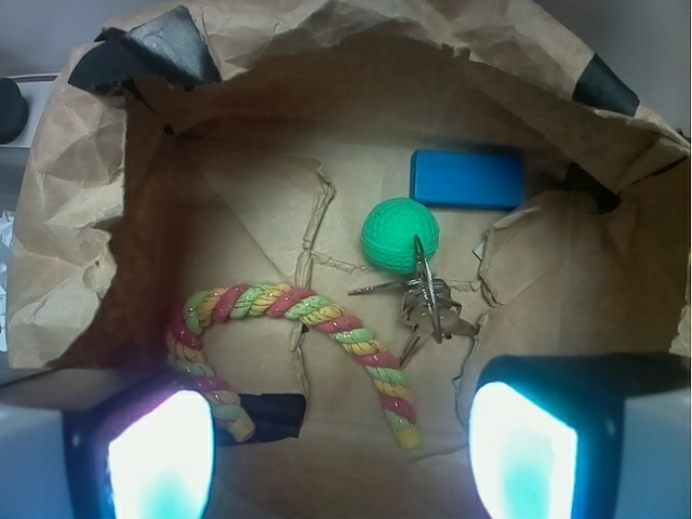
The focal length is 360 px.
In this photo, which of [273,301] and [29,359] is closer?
[29,359]

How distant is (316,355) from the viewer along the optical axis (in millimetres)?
202

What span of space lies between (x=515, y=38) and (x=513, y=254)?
0.13 m

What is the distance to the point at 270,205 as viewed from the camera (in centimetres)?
20.3

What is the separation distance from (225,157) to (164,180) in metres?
0.04

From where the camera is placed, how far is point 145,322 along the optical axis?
196mm

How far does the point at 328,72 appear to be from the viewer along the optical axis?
17.1 centimetres

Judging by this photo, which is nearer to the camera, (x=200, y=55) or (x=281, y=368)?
(x=200, y=55)

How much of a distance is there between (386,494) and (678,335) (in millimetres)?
166

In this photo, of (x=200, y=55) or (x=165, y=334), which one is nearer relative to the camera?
(x=200, y=55)

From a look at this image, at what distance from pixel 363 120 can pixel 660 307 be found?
0.17 meters

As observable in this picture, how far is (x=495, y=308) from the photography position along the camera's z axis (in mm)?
207

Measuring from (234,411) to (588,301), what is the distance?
0.21 meters

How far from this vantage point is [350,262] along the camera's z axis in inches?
8.12

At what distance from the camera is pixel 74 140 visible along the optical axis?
91mm

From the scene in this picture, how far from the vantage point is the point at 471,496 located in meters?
0.20

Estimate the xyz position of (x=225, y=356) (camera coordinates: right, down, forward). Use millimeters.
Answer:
(-57, 51, 197)

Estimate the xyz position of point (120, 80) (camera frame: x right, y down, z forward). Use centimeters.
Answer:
(-5.4, -4.8, 8.8)

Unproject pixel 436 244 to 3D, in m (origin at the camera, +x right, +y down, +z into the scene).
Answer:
(0.054, -0.010, 0.180)

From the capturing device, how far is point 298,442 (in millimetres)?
199
